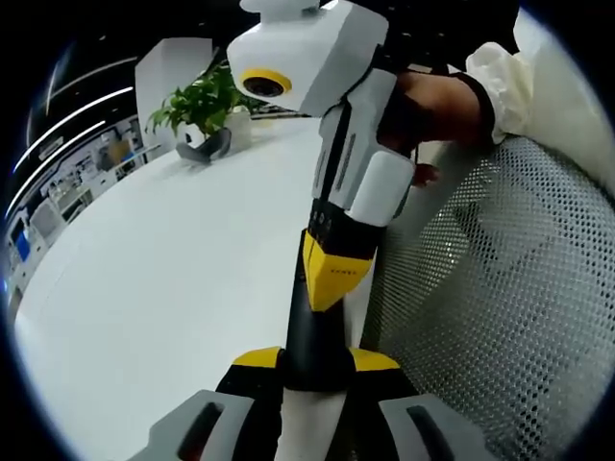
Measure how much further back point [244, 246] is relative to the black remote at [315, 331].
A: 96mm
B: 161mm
A

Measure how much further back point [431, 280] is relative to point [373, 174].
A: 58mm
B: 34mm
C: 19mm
A

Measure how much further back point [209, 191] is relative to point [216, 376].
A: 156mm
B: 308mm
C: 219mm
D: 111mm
C

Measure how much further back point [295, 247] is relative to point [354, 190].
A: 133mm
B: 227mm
A

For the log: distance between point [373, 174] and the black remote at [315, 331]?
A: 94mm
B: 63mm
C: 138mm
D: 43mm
A

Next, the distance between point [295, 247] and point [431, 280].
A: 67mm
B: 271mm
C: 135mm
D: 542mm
C

